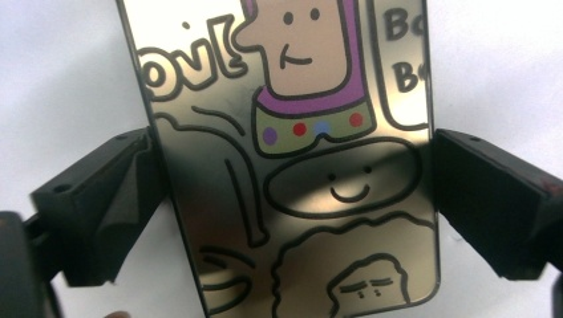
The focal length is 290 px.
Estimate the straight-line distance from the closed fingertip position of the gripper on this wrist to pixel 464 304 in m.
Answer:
0.090

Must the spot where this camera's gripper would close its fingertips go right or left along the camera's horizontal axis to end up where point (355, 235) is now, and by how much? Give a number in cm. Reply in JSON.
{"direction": "right", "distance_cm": 1.8}

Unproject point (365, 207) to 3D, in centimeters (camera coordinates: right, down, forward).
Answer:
(2.6, 1.5, 8.8)

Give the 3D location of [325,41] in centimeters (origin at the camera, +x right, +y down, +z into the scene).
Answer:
(1.1, -2.9, 7.0)

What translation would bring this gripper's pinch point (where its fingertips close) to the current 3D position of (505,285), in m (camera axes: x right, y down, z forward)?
(0.081, 0.053, 0.002)

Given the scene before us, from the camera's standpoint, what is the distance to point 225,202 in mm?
78

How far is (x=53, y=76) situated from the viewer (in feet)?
0.288

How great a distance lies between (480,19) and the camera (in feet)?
0.288

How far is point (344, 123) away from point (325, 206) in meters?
0.023

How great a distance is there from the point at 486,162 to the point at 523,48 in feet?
0.173

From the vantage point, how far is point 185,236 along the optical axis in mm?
81

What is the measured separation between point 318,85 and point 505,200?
0.049 meters

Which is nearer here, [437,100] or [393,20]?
[393,20]

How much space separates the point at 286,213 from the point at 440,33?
0.239ft

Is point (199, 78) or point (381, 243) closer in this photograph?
point (199, 78)

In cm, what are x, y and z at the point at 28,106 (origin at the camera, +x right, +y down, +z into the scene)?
(-7.9, -1.7, 9.0)

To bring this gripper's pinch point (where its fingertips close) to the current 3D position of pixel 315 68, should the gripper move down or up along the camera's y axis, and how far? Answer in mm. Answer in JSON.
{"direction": "up", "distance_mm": 18}

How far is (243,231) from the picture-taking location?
0.080 metres

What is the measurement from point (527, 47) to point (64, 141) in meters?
0.151

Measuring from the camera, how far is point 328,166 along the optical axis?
77 millimetres

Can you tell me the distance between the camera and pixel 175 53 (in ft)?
0.229

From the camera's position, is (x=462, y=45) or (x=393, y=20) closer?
(x=393, y=20)

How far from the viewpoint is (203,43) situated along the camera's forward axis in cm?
6.9

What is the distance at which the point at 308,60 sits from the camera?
0.232 ft

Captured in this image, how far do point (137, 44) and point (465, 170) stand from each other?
0.086 meters
